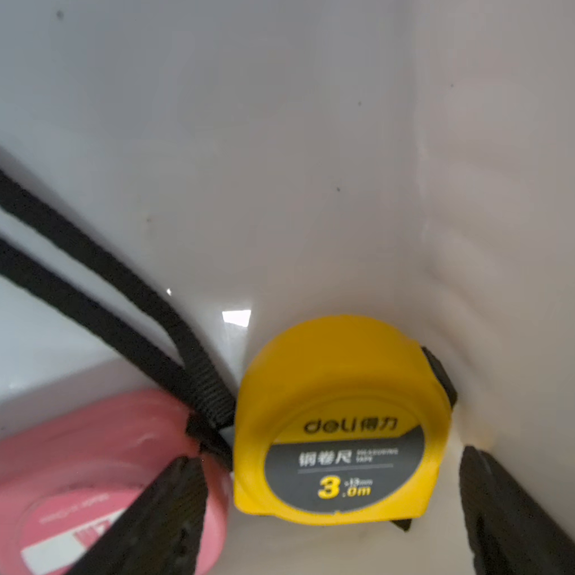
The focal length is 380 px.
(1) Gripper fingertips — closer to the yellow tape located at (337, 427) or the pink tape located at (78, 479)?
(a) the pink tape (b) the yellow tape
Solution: (b)
